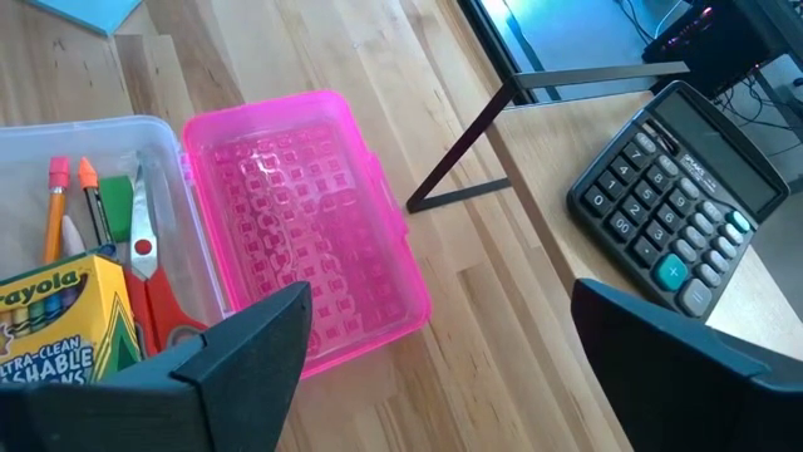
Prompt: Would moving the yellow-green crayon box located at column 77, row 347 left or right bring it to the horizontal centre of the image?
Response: right

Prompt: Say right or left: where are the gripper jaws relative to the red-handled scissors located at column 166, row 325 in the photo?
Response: right

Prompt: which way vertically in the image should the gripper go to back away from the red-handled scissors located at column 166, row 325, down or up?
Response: up

